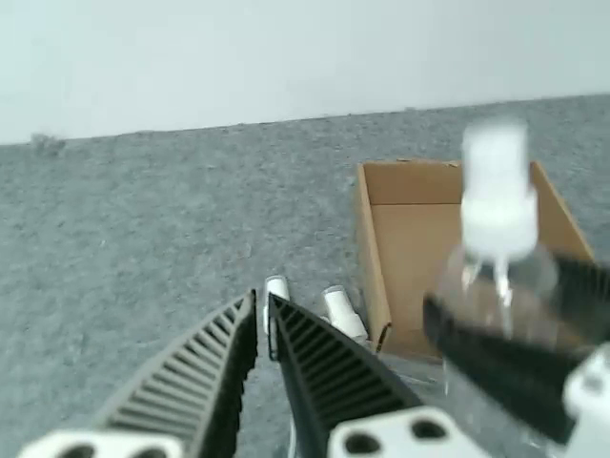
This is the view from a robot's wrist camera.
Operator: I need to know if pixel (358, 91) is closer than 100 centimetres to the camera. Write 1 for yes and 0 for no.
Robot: 1
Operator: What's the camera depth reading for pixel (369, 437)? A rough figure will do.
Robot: 7 centimetres
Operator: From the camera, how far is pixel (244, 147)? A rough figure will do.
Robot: 51 centimetres
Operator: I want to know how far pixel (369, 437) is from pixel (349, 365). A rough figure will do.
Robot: 2 centimetres
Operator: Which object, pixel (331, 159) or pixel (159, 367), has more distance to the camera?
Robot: pixel (331, 159)
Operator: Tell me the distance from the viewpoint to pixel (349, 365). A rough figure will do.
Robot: 10 centimetres
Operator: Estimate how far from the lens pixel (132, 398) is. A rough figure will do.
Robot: 8 centimetres
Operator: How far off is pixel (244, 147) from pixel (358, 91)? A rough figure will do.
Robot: 18 centimetres
